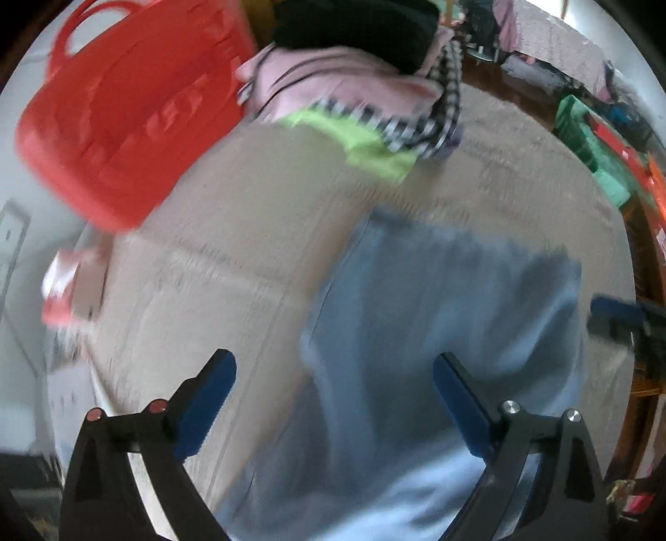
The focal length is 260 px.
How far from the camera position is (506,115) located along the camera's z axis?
0.27 metres

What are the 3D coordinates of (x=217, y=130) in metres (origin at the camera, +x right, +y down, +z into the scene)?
(-0.142, -0.185, 0.254)

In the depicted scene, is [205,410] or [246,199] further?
[246,199]

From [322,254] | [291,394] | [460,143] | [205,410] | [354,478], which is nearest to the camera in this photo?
[205,410]

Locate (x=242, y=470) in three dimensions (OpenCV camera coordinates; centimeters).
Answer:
(-7.3, 15.1, 15.4)

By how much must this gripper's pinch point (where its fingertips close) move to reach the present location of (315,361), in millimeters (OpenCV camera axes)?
(-13, 24, 48)

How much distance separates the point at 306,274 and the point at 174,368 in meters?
0.15

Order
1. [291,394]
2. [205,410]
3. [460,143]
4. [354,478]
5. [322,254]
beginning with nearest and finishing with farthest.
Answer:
[205,410] → [354,478] → [291,394] → [322,254] → [460,143]

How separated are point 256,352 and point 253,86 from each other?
251mm

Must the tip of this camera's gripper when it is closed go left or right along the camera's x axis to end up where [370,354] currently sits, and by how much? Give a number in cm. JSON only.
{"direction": "right", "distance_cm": 2.6}

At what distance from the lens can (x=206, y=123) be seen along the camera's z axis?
229 millimetres

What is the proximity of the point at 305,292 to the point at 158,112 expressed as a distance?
9.15 inches

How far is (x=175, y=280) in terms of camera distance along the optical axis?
21.5 centimetres

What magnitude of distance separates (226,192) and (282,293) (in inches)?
5.28

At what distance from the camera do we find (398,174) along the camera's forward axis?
22.5cm

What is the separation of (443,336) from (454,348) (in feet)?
0.04

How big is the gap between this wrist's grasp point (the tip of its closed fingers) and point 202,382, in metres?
0.07

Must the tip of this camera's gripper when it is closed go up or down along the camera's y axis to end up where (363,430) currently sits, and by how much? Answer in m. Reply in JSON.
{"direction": "down", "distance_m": 0.067}

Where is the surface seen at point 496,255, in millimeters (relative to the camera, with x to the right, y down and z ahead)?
(145, -22, 194)

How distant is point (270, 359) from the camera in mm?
185

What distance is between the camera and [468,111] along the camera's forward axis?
0.27 metres

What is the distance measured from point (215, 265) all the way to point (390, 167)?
0.612ft

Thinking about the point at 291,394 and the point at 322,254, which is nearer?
the point at 291,394

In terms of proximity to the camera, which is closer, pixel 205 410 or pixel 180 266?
pixel 205 410

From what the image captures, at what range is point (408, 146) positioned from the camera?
0.682 feet

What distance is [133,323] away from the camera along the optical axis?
0.666 ft

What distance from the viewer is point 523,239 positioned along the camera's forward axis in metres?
0.20
